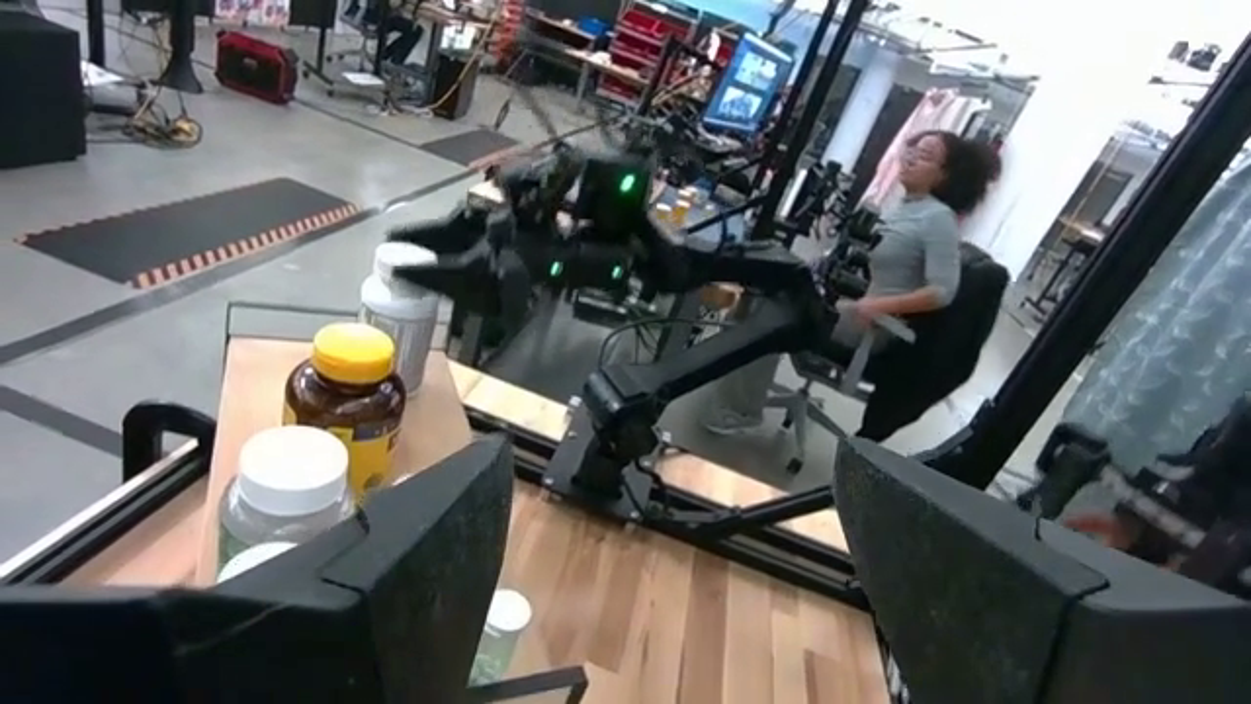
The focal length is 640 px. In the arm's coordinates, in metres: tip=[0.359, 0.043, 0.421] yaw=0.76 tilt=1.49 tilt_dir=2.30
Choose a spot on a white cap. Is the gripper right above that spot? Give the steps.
White cap: at (294, 458)
Where the gripper would land: below the picture
Offset right in the picture: about -0.135 m
Offset up in the picture: about 0.176 m
Picture right, in the arm's axes = (cos(yaw), sin(yaw)) = (cos(0.76), sin(0.76)) = (0.725, 0.689)
Picture up, in the arm's axes = (-sin(yaw), cos(yaw)) = (-0.689, 0.725)
Move = offset right * picture right + offset up * picture up = -0.135 * (0.725, 0.689) + 0.176 * (-0.689, 0.725) = (-0.219, 0.035) m
Target = tip + move = (0.359, 0.043) + (-0.219, 0.035) = (0.140, 0.078) m
Distance to move = sqrt((-0.219)^2 + 0.035^2) = 0.222 m
Lined up (within 0.02 m)? 0.222 >= 0.02, so no
